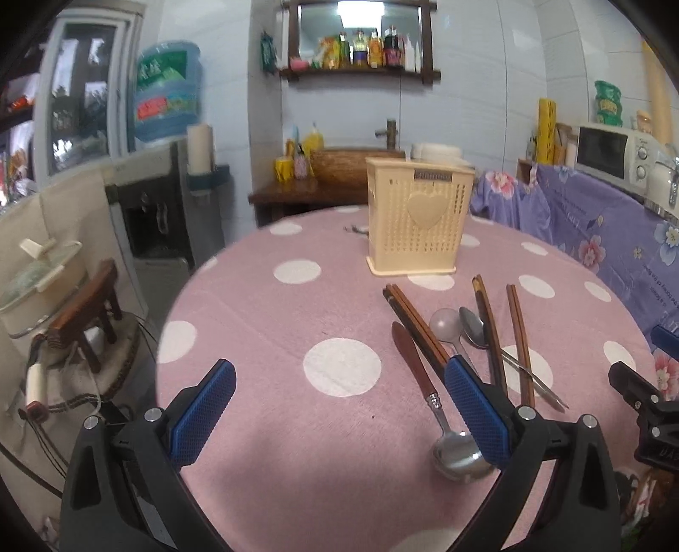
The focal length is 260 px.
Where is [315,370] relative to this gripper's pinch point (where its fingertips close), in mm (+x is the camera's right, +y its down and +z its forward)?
(-22, 39, 87)

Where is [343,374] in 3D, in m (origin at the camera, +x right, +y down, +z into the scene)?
(0.003, 0.076, 0.213)

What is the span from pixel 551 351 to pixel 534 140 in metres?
1.357

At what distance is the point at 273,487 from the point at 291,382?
93 mm

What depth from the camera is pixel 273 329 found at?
264 millimetres

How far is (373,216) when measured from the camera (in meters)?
0.331

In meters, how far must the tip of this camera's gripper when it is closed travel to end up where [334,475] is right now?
0.088

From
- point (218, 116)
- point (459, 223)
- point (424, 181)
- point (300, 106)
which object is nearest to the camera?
point (424, 181)

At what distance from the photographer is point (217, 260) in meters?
0.411

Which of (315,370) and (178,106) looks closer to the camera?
(315,370)

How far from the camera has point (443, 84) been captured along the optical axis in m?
0.923

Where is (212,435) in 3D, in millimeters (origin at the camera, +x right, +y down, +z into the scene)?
(-96, 112, 155)

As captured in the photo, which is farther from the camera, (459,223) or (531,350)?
(459,223)

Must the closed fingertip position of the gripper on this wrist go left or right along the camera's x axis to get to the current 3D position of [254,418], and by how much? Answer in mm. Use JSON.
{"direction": "left", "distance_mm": 65}

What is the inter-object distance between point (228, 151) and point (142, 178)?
13.81 inches

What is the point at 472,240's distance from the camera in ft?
1.591

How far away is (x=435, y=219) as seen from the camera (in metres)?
0.317

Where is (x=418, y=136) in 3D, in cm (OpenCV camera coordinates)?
(38.4, -73.5, 109.3)

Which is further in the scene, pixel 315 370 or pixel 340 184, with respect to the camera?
pixel 340 184

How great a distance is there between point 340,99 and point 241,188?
65.7 cm

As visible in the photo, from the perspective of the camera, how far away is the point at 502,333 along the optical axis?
0.246 m

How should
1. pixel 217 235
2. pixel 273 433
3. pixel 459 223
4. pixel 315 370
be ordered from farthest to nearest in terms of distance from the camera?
pixel 217 235 → pixel 459 223 → pixel 315 370 → pixel 273 433

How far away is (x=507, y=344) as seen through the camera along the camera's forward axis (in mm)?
232

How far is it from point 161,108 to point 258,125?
0.409m

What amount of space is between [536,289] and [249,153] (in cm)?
97.0

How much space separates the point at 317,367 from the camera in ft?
0.722

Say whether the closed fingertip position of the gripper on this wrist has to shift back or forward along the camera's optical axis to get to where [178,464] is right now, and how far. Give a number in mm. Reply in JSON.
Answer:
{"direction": "back", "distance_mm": 77}
